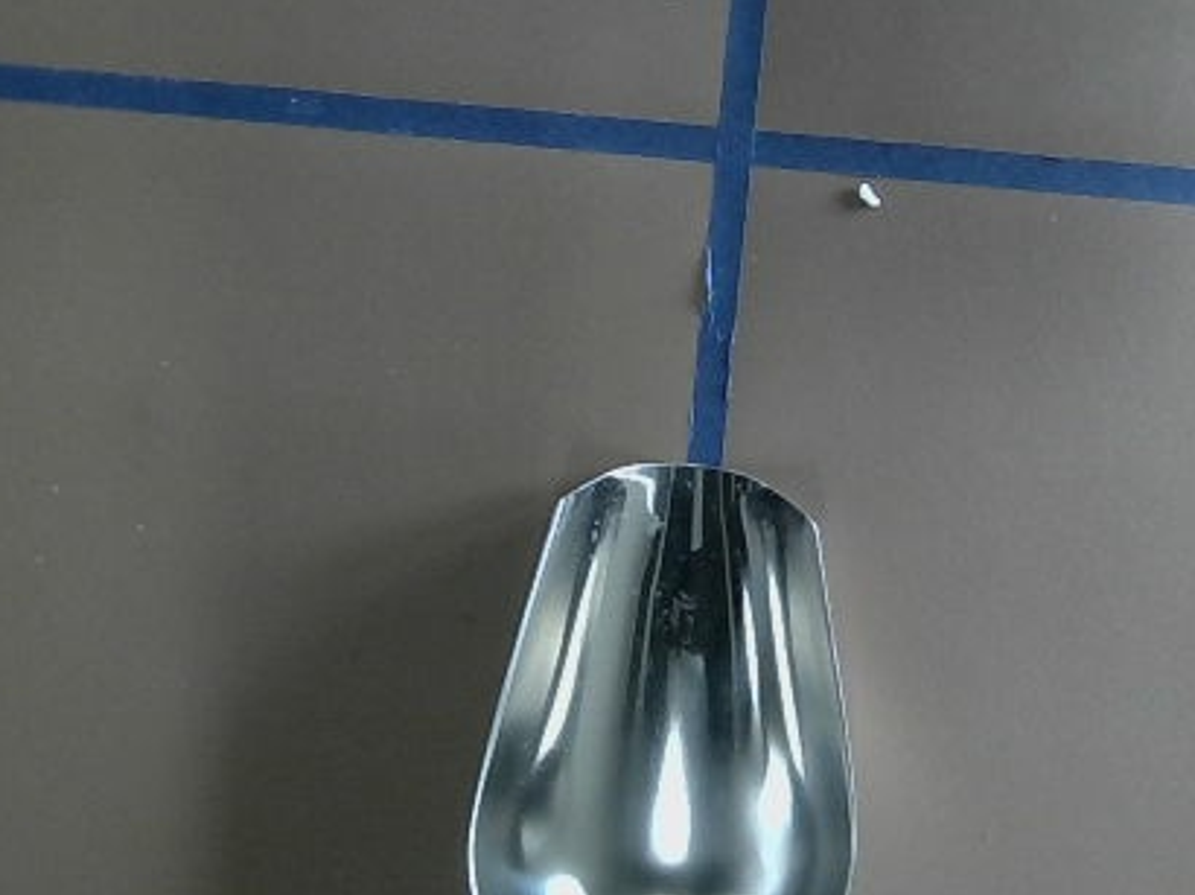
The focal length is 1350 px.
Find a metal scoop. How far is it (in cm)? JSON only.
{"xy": [660, 829], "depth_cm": 35.3}
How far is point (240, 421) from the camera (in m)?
0.377
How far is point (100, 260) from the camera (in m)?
0.376
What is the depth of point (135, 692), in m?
0.379
